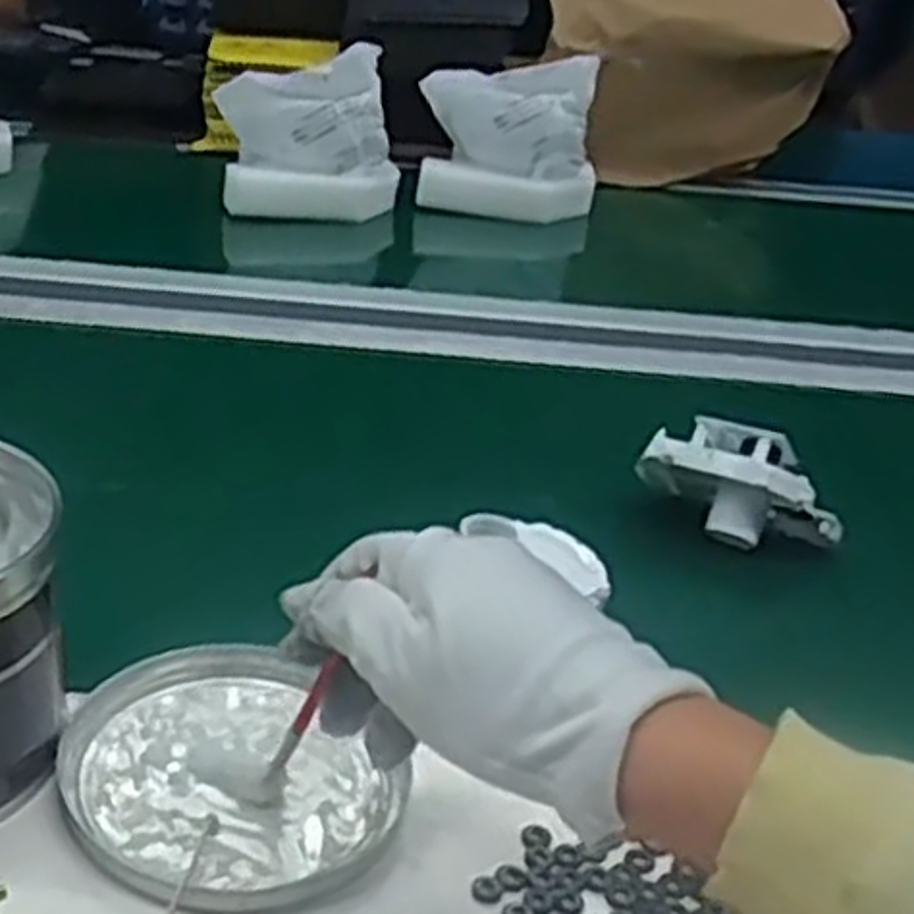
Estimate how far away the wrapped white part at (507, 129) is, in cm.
118.8
